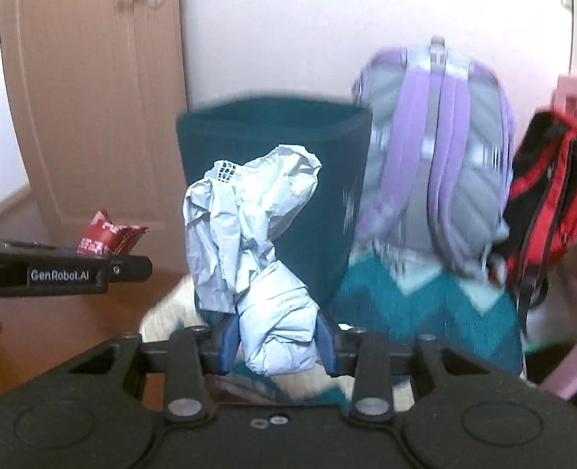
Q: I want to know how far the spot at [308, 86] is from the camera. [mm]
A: 718
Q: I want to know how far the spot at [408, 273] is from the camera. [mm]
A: 545
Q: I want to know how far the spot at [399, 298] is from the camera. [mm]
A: 497
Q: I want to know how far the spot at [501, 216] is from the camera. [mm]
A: 497
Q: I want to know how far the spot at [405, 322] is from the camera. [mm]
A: 454
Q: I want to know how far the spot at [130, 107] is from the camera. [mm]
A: 768
